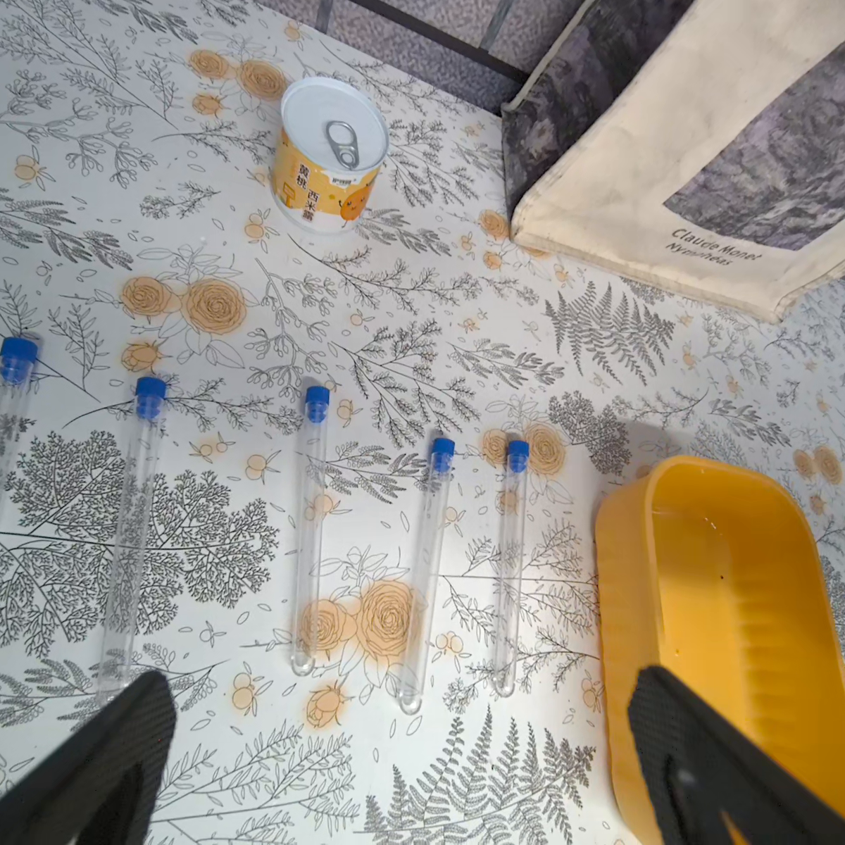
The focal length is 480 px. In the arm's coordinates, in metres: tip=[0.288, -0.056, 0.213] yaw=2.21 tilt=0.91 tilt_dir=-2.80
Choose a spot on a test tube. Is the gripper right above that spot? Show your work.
Test tube: at (7, 403)
Where the gripper would land: (272, 648)
Error right in the picture ≈ -0.153 m
Error up in the picture ≈ 0.116 m
Picture right, in the arm's axes = (cos(yaw), sin(yaw)) = (cos(2.21), sin(2.21)) = (-0.597, 0.803)
Picture up, in the arm's axes = (-sin(yaw), cos(yaw)) = (-0.803, -0.597)
Move = error right × picture right + error up × picture up = -0.153 × (-0.597, 0.803) + 0.116 × (-0.803, -0.597) = (-0.002, -0.192) m
New position = tip + move = (0.288, -0.056) + (-0.002, -0.192) = (0.286, -0.248) m
Length of the move = √((-0.002)² + (-0.192)²) = 0.192 m
Lined up (within 0.02 m)? 0.192 ≥ 0.02, so no
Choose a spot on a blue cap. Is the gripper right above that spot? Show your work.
Blue cap: at (17, 347)
Where the gripper would land: (272, 648)
Error right in the picture ≈ -0.152 m
Error up in the picture ≈ 0.141 m
Picture right, in the arm's axes = (cos(yaw), sin(yaw)) = (cos(2.21), sin(2.21)) = (-0.597, 0.803)
Picture up, in the arm's axes = (-sin(yaw), cos(yaw)) = (-0.803, -0.597)
Move = error right × picture right + error up × picture up = -0.152 × (-0.597, 0.803) + 0.141 × (-0.803, -0.597) = (-0.022, -0.206) m
New position = tip + move = (0.288, -0.056) + (-0.022, -0.206) = (0.266, -0.262) m
Length of the move = √((-0.022)² + (-0.206)²) = 0.207 m
Lined up (within 0.02 m)? 0.207 ≥ 0.02, so no
